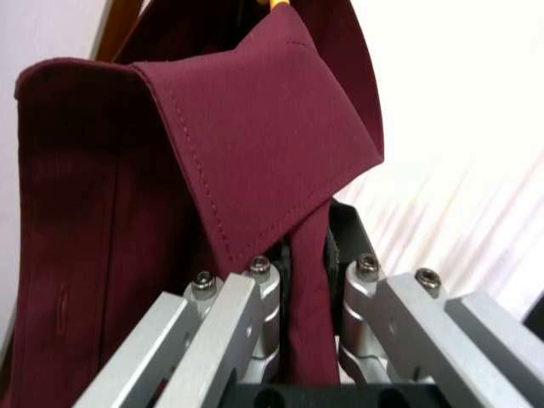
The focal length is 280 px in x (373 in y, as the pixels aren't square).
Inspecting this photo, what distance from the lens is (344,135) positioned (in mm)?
120

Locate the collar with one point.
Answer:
(255, 144)

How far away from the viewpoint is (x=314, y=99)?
12.0cm

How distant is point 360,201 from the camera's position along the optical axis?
45.4 cm

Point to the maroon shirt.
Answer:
(93, 213)

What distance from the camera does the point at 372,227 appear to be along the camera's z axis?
435 millimetres

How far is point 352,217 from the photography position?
120mm
